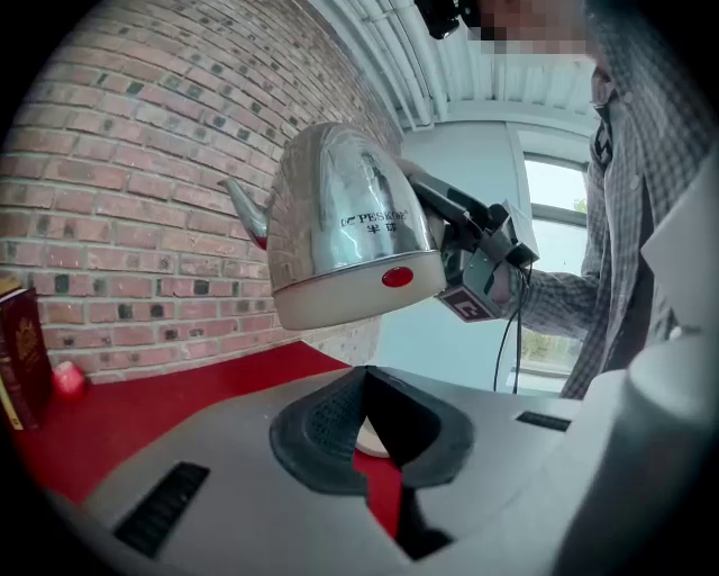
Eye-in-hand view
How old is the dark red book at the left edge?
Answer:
Can't tell from the photo
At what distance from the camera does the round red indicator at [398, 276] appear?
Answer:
9.6 centimetres.
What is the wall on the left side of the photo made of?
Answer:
Red brick
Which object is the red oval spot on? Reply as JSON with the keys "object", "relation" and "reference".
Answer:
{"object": "red oval spot", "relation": "on", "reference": "kettle"}
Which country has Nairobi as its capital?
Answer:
Kenya
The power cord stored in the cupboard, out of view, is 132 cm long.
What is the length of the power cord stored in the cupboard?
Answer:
The power cord in the cupboard is 132 cm long.
